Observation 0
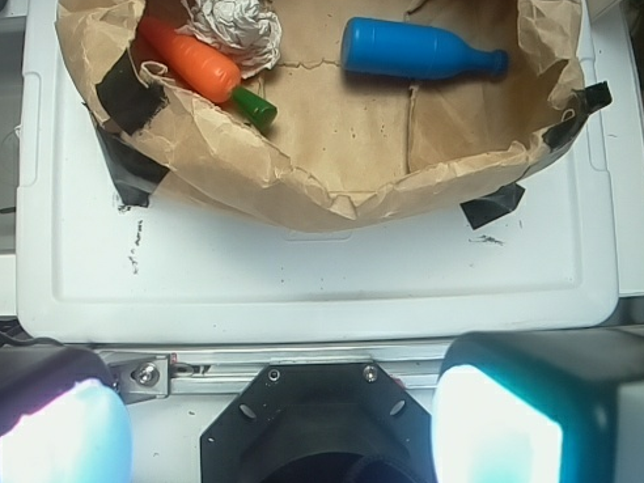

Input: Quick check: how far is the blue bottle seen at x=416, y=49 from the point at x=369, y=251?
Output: about 13.3 centimeters
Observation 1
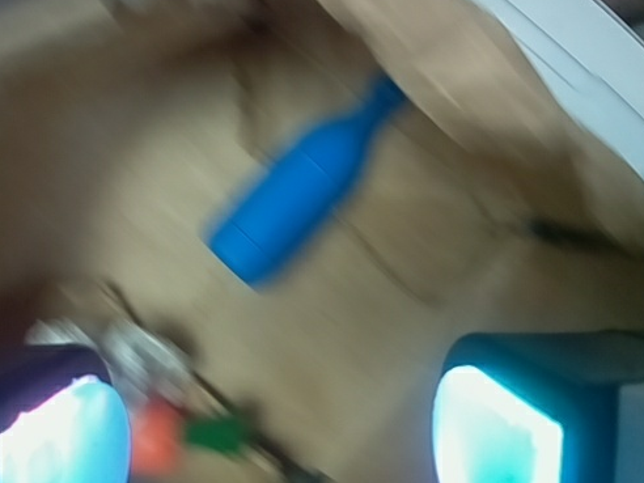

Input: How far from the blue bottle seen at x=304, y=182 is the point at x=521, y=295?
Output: about 12.0 centimeters
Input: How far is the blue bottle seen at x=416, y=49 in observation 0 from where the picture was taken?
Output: about 27.3 centimeters
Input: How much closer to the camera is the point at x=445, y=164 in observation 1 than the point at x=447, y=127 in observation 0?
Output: 9.2 centimeters
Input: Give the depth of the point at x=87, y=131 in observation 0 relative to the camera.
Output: about 28.1 centimeters
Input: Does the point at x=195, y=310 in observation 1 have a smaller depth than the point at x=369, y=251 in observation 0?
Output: yes
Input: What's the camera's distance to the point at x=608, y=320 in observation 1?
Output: about 22.1 centimeters
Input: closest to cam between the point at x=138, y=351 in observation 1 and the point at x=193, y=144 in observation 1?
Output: the point at x=138, y=351 in observation 1
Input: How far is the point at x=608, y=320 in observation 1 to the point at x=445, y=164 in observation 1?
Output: about 11.2 centimeters
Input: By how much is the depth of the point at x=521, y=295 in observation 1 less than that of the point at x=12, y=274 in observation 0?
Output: 6.2 centimeters
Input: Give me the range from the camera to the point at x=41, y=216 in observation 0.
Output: about 27.4 centimeters
